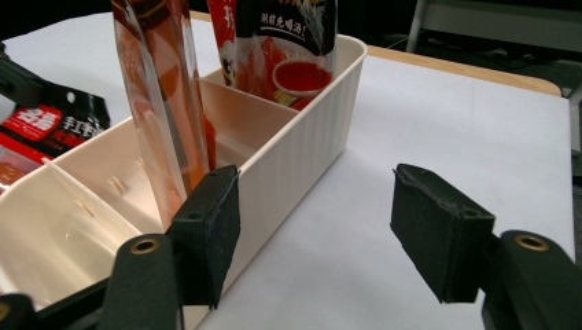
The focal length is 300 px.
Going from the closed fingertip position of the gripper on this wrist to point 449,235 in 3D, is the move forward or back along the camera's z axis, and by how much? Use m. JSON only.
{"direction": "back", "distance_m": 0.042}

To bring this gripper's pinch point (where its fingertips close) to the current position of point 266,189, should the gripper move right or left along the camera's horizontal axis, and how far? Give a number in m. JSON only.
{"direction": "left", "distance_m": 0.021}

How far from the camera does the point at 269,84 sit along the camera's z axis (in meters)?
0.22

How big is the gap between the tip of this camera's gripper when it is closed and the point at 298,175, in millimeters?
80

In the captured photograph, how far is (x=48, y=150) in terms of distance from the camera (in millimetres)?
251

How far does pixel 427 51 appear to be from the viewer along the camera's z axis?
6.046ft

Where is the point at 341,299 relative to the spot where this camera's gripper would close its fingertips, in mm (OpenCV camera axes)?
(22, 74, 67)

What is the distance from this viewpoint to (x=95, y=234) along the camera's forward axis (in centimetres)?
21.0

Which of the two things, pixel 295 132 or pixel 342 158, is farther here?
pixel 342 158

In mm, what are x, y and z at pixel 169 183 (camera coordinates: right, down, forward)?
(-45, 7, 110)

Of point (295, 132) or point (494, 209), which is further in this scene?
point (494, 209)

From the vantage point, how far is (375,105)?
324 millimetres

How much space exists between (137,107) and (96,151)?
0.482 feet

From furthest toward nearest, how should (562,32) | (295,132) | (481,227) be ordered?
(562,32) → (295,132) → (481,227)

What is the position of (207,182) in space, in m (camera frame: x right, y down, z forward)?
(-0.024, 0.005, 0.087)

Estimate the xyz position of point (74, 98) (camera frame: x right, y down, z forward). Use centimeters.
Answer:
(-19.0, -5.9, 26.1)

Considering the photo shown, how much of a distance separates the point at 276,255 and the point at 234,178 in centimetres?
12.2

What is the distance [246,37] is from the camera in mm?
224

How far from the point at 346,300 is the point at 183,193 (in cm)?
12.7

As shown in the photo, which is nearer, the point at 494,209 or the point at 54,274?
the point at 54,274

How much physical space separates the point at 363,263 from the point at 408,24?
83.13 inches

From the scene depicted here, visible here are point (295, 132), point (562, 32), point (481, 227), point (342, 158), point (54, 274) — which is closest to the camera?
point (481, 227)

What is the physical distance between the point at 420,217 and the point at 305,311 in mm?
119

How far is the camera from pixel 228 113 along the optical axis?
0.845 ft

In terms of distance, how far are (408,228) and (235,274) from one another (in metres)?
0.12

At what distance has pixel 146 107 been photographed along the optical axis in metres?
0.10

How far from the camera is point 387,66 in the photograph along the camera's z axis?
38.5cm
